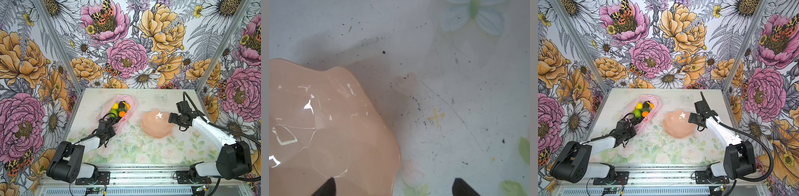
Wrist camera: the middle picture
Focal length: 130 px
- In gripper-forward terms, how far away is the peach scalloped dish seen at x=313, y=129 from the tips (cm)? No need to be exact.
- approx. 12 cm
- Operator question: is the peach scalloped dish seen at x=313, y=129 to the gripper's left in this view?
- yes
